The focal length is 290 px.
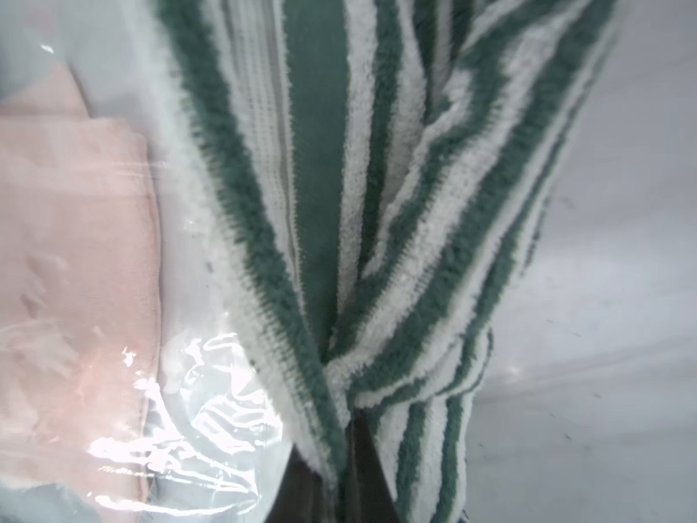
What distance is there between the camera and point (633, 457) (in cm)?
13.9

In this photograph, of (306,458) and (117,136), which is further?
(117,136)

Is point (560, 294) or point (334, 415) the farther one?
point (560, 294)

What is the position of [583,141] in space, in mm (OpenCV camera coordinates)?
(89, -42, 116)

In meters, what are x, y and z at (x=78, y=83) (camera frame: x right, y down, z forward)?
(-0.150, -0.092, 0.153)

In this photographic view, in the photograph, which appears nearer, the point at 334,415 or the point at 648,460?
the point at 334,415

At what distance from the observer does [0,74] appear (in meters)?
0.17

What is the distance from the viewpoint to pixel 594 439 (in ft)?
0.46

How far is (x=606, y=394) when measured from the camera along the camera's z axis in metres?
0.14

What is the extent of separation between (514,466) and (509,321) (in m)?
0.07

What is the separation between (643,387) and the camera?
0.431 feet

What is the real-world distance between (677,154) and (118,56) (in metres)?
0.25

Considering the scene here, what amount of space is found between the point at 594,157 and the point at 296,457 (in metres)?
0.14

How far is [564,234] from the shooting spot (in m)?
0.12

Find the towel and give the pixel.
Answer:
[332, 181]

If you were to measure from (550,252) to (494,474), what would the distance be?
11.1cm

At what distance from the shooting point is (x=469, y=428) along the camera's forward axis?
0.15m

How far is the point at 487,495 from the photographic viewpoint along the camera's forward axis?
0.16m
